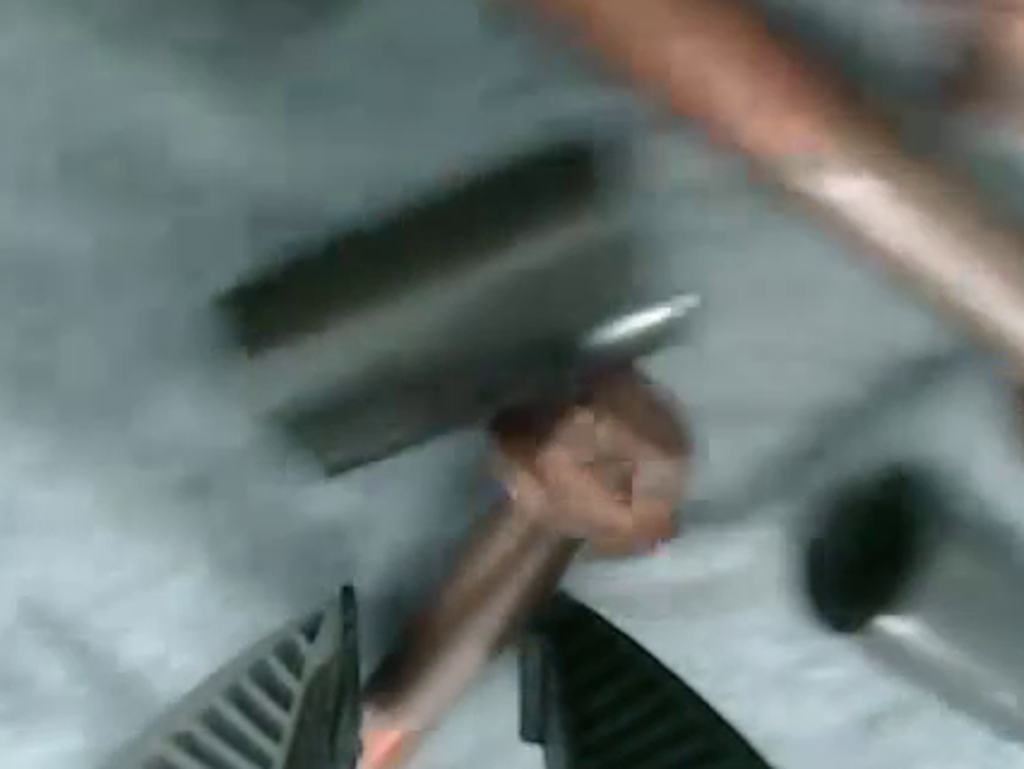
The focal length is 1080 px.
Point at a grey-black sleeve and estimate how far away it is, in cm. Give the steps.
Position in the image: (945, 606)
Edges: (901, 675), (1015, 545)
Size in the image = √((1015 − 901)² + (675 − 545)²) = 173 px
Real size ≈ 2.0 cm
Depth = focal length × real size ÷ size in the image = 1080 × 2.0 ÷ 173 = 12.5 cm
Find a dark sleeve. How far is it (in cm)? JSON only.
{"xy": [429, 320], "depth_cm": 10.0}
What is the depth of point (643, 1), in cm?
8.7
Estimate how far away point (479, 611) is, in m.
0.12
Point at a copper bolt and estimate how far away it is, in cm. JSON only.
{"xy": [551, 498], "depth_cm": 11.3}
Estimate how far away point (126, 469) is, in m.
0.12
